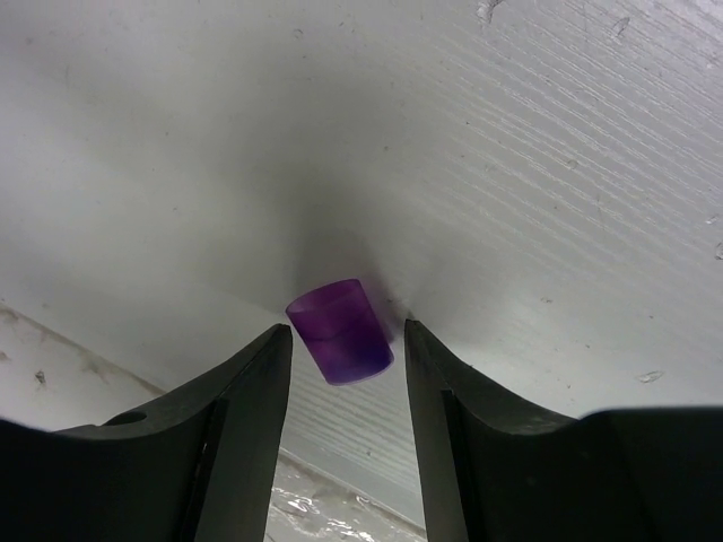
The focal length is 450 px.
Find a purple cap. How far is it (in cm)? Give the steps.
Position in the image: (334, 321)
Opposite edges: (318, 288), (362, 379)
Span in the image = √((362 - 318)² + (379 - 288)²) = 101 px
Physical span ≈ 3.4 cm
Depth = focal length × physical span / span in the image = 450 × 3.4 / 101 = 15.1 cm
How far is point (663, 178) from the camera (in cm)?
11.5
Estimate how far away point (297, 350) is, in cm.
16.6
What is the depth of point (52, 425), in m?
0.22
